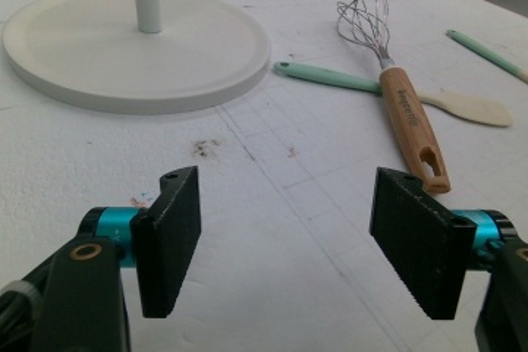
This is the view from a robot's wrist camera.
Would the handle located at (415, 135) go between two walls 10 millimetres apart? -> nope
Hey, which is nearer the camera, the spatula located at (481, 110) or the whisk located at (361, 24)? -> the spatula
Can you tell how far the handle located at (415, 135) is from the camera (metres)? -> 0.213 metres
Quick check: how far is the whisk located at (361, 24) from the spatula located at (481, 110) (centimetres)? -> 18.4 centimetres
